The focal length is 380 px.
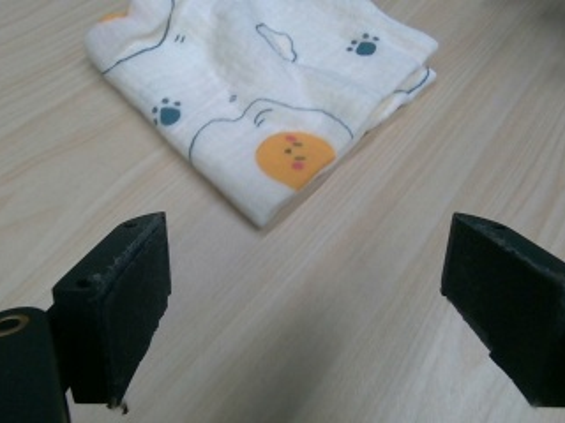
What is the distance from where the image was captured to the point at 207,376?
0.441 ft

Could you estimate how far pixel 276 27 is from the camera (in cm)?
22.0

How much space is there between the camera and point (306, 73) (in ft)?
0.659

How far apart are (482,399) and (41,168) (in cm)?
20.4

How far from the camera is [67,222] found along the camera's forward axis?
15.8 cm

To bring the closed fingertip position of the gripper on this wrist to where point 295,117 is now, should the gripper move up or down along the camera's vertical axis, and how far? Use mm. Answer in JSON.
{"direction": "up", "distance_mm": 53}

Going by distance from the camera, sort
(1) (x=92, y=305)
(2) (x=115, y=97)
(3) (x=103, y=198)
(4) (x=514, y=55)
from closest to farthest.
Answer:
(1) (x=92, y=305), (3) (x=103, y=198), (2) (x=115, y=97), (4) (x=514, y=55)

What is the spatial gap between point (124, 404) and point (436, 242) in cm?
13.9

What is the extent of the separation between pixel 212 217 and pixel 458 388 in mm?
116

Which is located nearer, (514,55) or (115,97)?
(115,97)

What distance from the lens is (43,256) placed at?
15.0cm

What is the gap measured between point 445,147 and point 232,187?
114mm

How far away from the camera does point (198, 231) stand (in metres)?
0.162

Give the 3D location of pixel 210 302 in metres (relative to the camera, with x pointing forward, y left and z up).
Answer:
(0.148, 0.028, -0.035)

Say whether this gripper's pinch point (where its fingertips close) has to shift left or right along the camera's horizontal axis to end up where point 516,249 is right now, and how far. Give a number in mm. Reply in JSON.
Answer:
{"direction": "right", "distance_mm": 40}

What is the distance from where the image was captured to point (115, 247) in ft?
0.255

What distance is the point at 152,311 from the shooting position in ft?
0.278

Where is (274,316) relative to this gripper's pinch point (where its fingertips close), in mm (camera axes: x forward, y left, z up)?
(34, 10, -33)

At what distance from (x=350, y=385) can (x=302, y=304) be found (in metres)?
0.034

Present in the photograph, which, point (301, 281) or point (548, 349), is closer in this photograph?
point (548, 349)

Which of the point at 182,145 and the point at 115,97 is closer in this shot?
the point at 182,145

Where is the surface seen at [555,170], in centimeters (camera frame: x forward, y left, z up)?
(19.7, -13.9, 2.1)

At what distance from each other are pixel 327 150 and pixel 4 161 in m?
0.148

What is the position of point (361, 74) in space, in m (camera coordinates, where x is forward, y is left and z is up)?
(0.205, -0.042, 0.073)

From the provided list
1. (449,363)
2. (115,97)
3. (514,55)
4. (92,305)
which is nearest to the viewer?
(92,305)

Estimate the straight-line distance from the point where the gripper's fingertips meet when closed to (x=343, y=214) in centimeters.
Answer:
6.4

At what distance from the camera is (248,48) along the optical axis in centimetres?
19.9
